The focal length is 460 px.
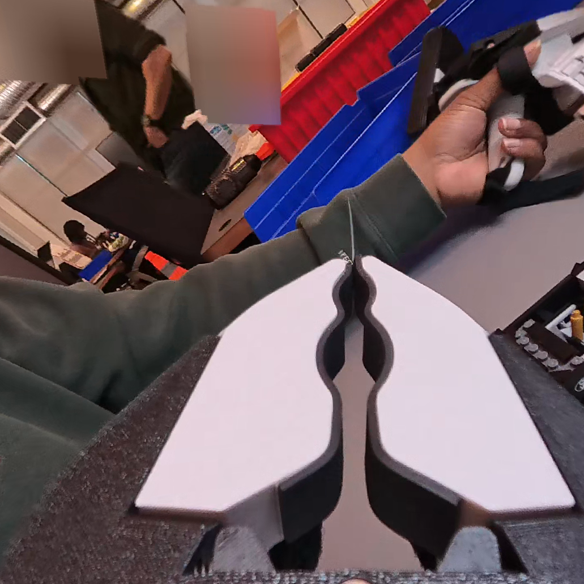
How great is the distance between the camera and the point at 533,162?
34.2 centimetres

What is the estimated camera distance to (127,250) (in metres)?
4.692

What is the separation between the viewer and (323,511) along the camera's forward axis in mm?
74

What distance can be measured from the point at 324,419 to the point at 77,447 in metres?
0.331

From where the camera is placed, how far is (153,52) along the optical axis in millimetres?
1300

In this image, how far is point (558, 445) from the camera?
67mm

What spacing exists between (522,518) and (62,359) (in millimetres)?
423

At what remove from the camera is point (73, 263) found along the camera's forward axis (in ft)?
15.675

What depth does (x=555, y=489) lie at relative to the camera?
0.061m

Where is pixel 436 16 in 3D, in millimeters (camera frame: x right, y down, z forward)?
(254, -475, 760)

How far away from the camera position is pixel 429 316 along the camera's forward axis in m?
0.098

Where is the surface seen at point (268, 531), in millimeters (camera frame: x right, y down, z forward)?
(-3, 36, 69)

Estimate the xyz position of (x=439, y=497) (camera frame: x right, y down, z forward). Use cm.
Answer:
(2.2, 3.0, 6.3)

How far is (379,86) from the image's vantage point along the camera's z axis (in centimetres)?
66.5

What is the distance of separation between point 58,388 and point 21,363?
0.141 feet
